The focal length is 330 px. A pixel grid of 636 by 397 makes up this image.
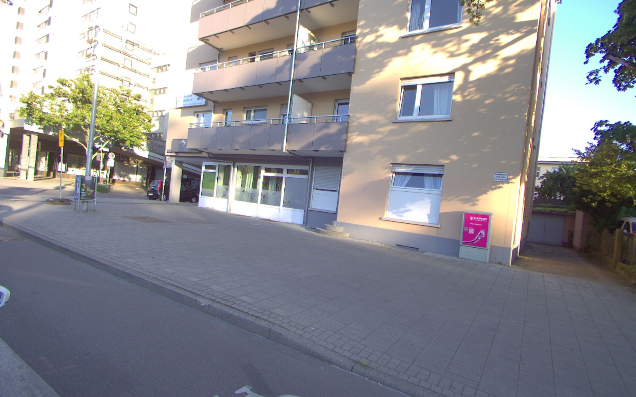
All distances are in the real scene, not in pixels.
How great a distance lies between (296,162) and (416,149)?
250 inches

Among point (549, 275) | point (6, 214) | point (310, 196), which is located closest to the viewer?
point (549, 275)

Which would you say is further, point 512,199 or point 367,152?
point 367,152

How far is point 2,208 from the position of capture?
37.0ft

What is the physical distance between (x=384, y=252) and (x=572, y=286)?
170 inches

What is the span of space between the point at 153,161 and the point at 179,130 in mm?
22444

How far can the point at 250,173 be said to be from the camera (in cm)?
1773

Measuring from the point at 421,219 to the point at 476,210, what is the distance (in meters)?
1.69

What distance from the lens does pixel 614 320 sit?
5.21m

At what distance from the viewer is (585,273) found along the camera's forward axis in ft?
31.2

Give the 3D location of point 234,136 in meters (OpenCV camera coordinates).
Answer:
(-3.84, -2.74, 15.36)

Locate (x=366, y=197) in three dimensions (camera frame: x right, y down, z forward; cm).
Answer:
(168, -3, 1157)

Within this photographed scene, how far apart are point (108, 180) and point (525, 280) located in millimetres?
46148

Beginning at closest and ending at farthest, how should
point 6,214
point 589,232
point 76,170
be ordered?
point 6,214
point 589,232
point 76,170

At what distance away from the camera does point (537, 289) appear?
263 inches

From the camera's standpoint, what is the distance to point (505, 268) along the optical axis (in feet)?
28.5

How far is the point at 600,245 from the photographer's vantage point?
14555 millimetres

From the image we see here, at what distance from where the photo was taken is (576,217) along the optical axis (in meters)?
23.5

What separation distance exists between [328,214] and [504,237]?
686cm

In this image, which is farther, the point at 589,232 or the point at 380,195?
the point at 589,232

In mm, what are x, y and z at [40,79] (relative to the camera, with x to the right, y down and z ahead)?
(-52360, -21554, 63507)

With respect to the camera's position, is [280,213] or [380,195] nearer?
[380,195]

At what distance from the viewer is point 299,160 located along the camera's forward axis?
15116 millimetres
